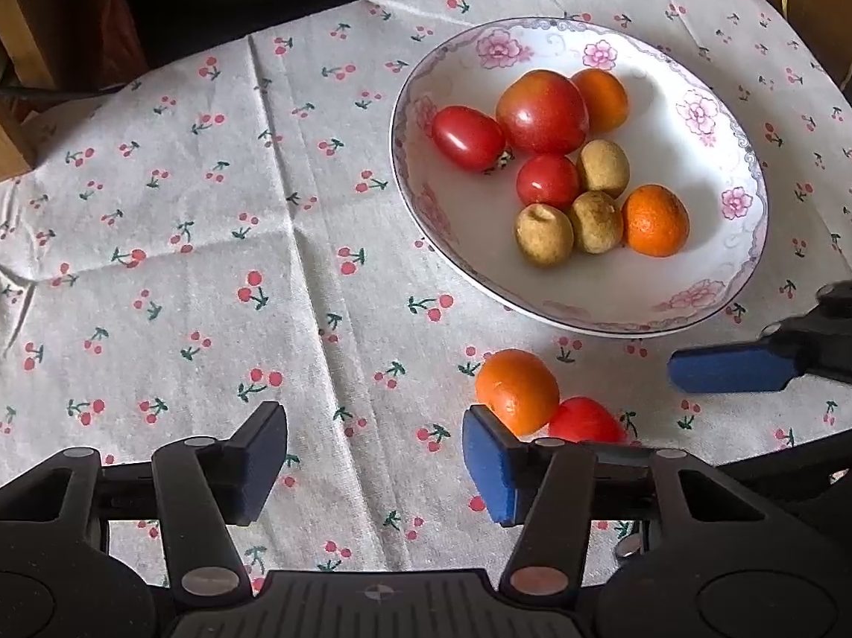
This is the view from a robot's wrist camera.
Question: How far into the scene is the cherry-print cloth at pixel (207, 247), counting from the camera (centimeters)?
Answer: around 25.4 centimeters

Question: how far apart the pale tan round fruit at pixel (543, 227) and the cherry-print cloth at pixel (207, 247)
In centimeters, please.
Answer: around 15.1 centimeters

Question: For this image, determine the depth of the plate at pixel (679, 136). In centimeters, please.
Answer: around 26.2 centimeters

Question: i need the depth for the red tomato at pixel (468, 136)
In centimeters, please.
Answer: around 24.3 centimeters

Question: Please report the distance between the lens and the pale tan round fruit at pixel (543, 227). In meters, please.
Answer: around 0.220 meters

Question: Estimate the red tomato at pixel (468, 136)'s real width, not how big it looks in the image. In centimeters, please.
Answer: around 3.4 centimeters

